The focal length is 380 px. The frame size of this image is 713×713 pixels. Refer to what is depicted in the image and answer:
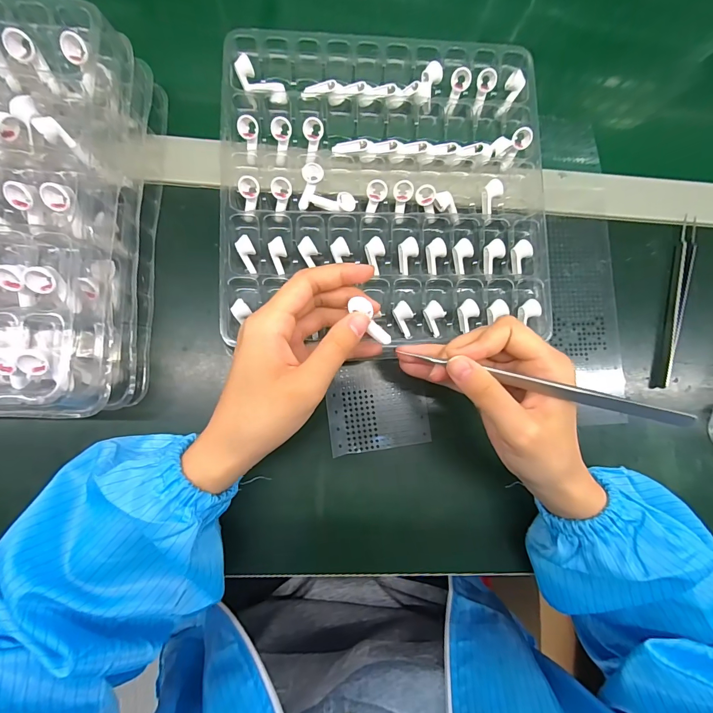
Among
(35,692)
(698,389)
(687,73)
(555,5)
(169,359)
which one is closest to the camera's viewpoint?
(35,692)

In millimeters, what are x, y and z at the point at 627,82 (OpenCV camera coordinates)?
(378, -382, 526)

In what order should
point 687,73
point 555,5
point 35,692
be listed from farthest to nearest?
point 687,73 > point 555,5 > point 35,692

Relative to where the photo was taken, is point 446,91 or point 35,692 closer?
point 35,692

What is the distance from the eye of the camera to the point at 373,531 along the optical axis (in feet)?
0.944

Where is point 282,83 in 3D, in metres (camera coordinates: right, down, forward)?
(-0.060, -0.220, 0.305)

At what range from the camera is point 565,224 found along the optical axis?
32.7cm

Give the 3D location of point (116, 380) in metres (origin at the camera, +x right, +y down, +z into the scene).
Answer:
(-0.167, 0.017, 0.262)

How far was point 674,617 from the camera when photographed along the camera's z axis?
10.00 inches

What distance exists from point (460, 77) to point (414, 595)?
529mm

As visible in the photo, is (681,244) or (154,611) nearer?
(154,611)

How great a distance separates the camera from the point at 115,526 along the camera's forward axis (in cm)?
21.8

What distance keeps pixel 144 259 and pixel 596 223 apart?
1.252ft

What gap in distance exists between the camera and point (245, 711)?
9.57 inches

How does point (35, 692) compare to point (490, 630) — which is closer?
point (35, 692)

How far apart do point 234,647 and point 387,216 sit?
1.190 feet

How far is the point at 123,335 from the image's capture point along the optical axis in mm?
264

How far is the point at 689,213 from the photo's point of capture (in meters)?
0.339

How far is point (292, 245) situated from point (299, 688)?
0.372 meters

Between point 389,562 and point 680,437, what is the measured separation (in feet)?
0.881

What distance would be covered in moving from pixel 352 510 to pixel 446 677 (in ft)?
0.486

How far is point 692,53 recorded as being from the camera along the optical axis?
0.477 meters

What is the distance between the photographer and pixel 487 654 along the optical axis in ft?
1.001
